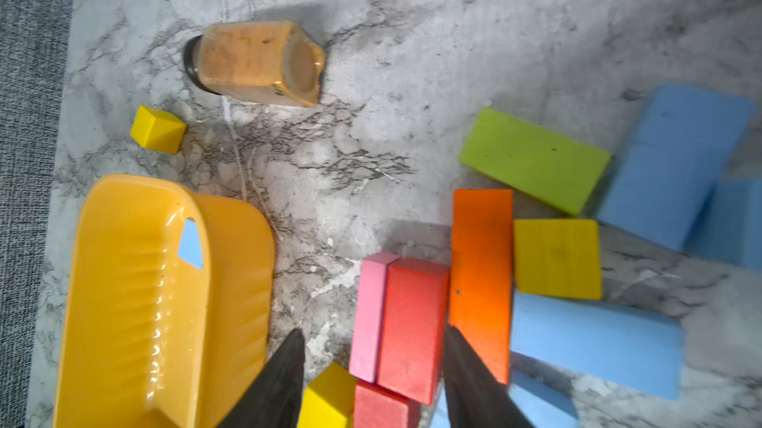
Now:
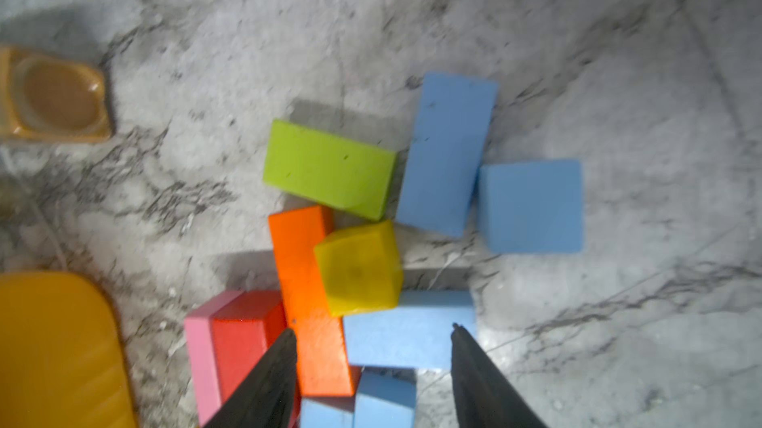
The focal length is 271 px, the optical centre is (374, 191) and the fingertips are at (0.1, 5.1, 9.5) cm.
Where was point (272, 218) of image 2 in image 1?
[458, 193]
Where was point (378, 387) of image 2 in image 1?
[533, 387]
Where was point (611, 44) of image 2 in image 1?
out of view
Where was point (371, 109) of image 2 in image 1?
[576, 114]
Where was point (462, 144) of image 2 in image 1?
[698, 157]
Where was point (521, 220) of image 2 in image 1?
out of view
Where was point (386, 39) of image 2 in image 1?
[607, 53]
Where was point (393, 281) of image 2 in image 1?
[599, 276]
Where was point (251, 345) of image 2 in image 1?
[424, 300]
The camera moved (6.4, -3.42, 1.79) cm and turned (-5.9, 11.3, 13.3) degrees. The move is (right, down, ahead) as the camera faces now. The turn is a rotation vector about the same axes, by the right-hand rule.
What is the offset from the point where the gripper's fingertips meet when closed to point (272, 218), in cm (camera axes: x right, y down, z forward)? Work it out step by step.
Same point in image 1: (458, 193)
Lens distortion: small
Without the rotation = (458, 193) rotated by (5.9, -11.3, -13.3) degrees = (398, 153)
Shift in x = 398 − 272 = 126 px
Pixels from centre = 398 − 374 = 24 px
Depth = (focal length × move right − pixels from centre × move ahead) ÷ shift = (271 × 6.4 − 24 × 1.79) ÷ 126 = (1734.4 − 42.96) ÷ 126 = 1691.44 ÷ 126 = 13.4 cm
Right of the camera = (x − centre x) × depth ÷ focal length = (272 − 374) × 13.4 ÷ 271 = -5.0 cm
Down from the camera = (y − centre y) × depth ÷ focal length = (218 − 191) × 13.4 ÷ 271 = 1.3 cm
From the fingertips = (right, down, depth) − fingertips = (-5.0, 1.3, 13.4) − (0.1, 5.1, 9.5) = (-5.1, -3.8, 3.9) cm
If I closed now, would that point be between the fingertips? no
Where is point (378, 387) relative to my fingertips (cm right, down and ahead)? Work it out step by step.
Same point in image 1: (533, 387)
Lens distortion: small
Without the rotation = (533, 387) rotated by (5.9, -11.3, -13.3) degrees = (492, 302)
Shift in x = 492 − 378 = 114 px
Pixels from centre = 492 − 374 = 118 px
Depth = (focal length × move right − pixels from centre × move ahead) ÷ shift = (271 × 6.4 − 118 × 1.79) ÷ 114 = (1734.4 − 211.22) ÷ 114 = 1523.18 ÷ 114 = 13.4 cm
Right of the camera ≈ 0.2 cm
Down from the camera ≈ 9.0 cm
From the fingertips = (right, down, depth) − fingertips = (0.2, 9.0, 13.4) − (0.1, 5.1, 9.5) = (0.1, 3.9, 3.9) cm
If I closed now, would that point be between the fingertips? no
